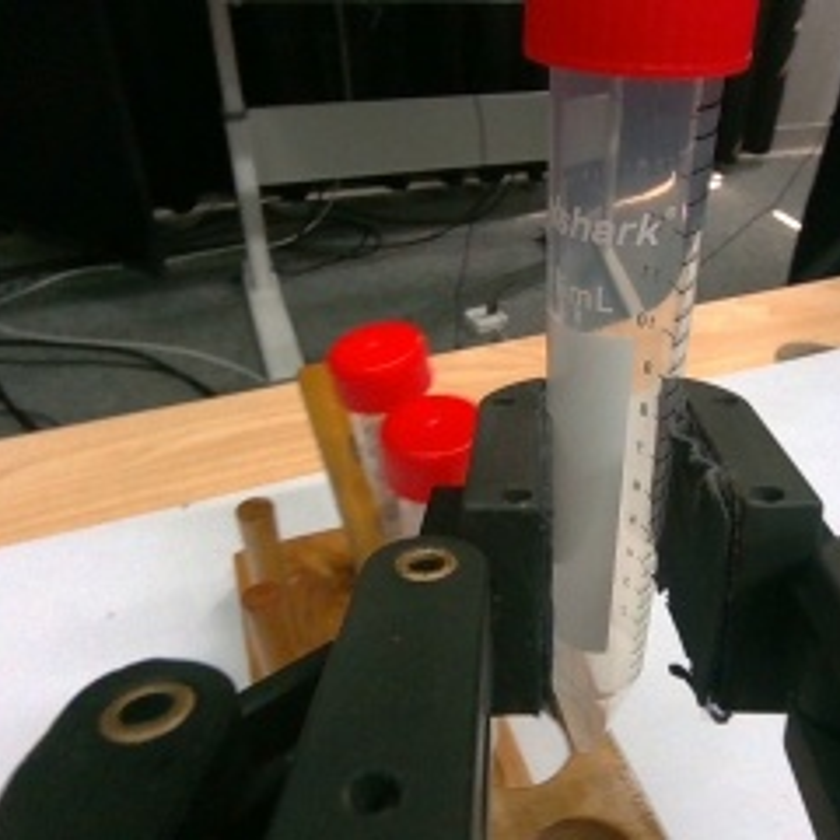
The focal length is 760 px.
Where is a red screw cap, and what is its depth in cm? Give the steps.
Position in the image: (379, 355)
Opposite edges: (338, 382), (423, 350)
Size in the image = sqrt((423 - 338)^2 + (382 - 350)^2) = 91 px
Physical size ≈ 1.8 cm
Depth = focal length * physical size / size in the image = 760 * 1.8 / 91 = 15.0 cm
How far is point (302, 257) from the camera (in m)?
1.80
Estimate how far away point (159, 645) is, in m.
0.25
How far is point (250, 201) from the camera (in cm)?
148.3
